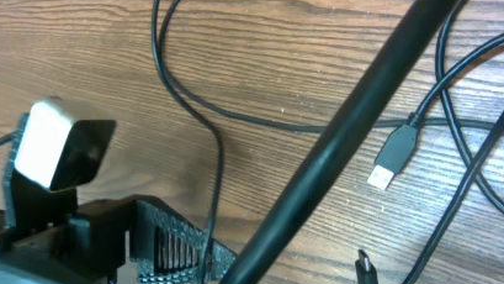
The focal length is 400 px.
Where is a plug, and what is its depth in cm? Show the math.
Pixel: (396, 152)
Edges: (375, 185), (413, 125)
Size in pixels = √((413 − 375)² + (185 − 125)²) = 71 px
True size ≈ 4.2 cm
Depth = focal length × true size ÷ size in pixels = 400 × 4.2 ÷ 71 = 23.7 cm
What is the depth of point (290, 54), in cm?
28.9
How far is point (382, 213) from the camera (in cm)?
24.8
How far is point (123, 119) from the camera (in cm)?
39.7
